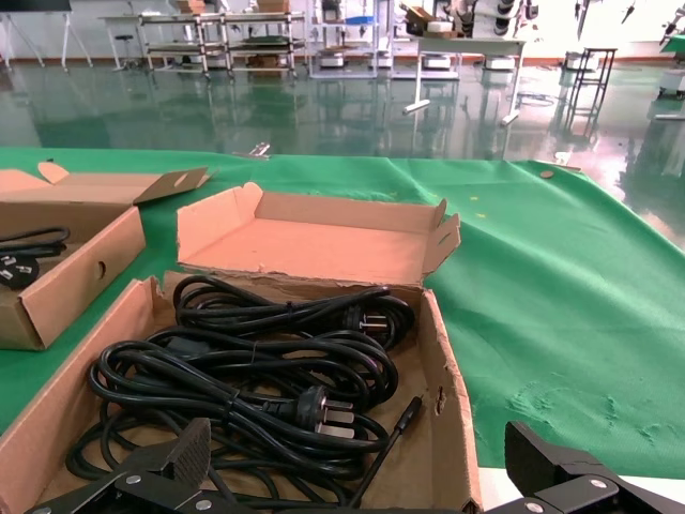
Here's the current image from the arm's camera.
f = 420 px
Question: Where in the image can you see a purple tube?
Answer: Not found.

Question: What's the distance from my viewpoint to the big box located at (450, 396)? Give it in inches. Number only.
Answer: 9.7

Question: Where along the depth axis is point (46, 170), counting from the camera? Give it in inches. Number only.
Answer: 25.1

Question: How much farther than point (318, 345) is point (622, 319) from the camera? Give it in inches. Number only.
Answer: 3.0

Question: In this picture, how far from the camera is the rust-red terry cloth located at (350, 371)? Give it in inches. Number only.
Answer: Rust-red terry cloth not visible.

